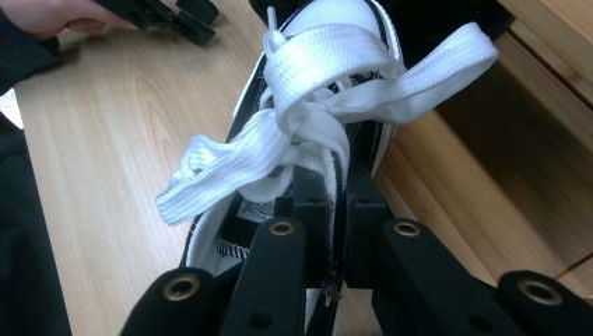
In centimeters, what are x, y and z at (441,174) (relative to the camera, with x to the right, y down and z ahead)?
(13.1, 0.6, 27.4)

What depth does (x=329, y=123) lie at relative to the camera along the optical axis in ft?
0.303

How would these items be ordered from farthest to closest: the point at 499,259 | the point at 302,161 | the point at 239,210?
1. the point at 499,259
2. the point at 239,210
3. the point at 302,161

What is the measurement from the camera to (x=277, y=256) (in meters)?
0.064

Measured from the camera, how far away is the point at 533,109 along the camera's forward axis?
0.293 m

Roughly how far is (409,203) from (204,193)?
21.0 cm

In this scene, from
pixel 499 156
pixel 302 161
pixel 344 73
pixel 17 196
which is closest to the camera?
pixel 344 73

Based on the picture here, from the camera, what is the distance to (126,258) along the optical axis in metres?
0.261

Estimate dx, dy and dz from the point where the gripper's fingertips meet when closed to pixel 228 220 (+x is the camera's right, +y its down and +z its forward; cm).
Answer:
(-4.1, 1.9, 3.3)

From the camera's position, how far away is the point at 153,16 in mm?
277

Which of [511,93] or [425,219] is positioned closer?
[425,219]

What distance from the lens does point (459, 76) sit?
91mm

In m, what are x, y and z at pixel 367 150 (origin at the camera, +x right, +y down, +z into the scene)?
(0.031, -0.007, 0.134)

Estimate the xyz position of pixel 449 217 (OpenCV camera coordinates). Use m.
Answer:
(0.132, 0.043, 0.259)

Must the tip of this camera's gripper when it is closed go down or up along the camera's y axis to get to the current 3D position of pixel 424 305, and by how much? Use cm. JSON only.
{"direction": "down", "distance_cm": 1.7}

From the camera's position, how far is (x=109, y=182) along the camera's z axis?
0.288 metres

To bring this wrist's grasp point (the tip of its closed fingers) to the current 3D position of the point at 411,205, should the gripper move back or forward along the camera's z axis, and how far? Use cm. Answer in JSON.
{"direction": "forward", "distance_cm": 15.3}

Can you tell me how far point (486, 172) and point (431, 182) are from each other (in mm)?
50

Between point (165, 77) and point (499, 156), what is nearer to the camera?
point (499, 156)

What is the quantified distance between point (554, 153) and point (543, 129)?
0.025 m

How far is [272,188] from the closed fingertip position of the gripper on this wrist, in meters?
0.019

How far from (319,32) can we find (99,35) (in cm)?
38.3

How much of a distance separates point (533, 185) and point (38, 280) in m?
0.465

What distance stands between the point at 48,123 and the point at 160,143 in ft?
0.415

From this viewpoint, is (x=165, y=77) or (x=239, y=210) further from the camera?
(x=165, y=77)

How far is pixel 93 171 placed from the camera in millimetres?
293

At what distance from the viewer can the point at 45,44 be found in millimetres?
306
